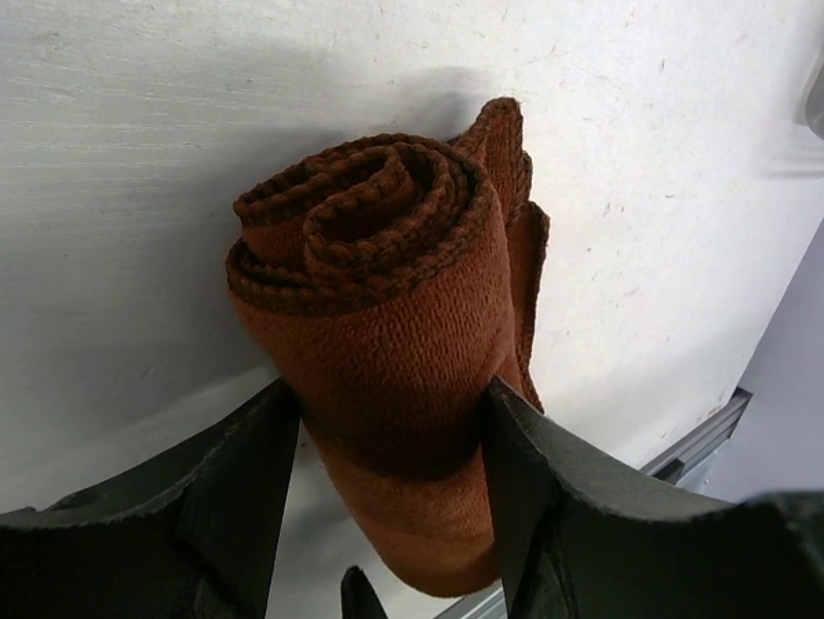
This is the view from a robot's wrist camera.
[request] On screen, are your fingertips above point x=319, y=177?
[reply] No.
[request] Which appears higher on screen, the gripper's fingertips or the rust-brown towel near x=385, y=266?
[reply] The rust-brown towel near x=385, y=266.
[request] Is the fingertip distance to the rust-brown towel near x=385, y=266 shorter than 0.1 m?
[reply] Yes.
